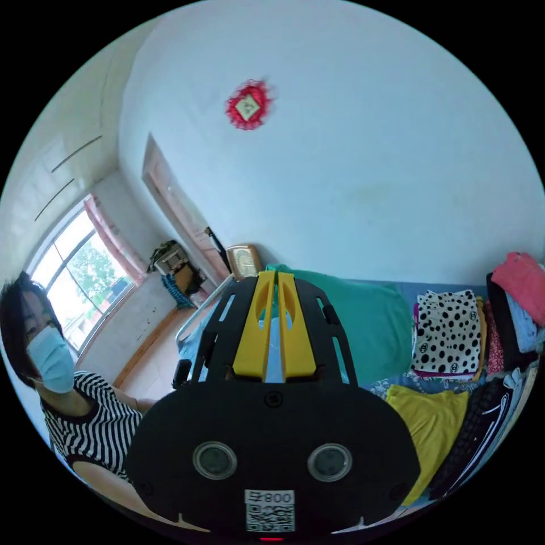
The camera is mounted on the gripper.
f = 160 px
What's the depth to the point at 191,172 in m? Just the number.
1.10

Ranking the point at 171,304 and the point at 213,189 by distance from the camera, which comes out farther?
point at 171,304

Along the viewing direction, how far away is the point at 184,217 in m? Just the number.
2.00

What's the depth of the point at 139,220 in this frame in m? Just the number.
2.63

depth from camera for the point at 152,322
Measure in m. Just the number.
2.99

Checking: how far is the point at 174,276 from my camera right now in m? Just the number.
2.66

distance from the point at 139,220 to the point at 174,276 in m? Just the number.
1.66

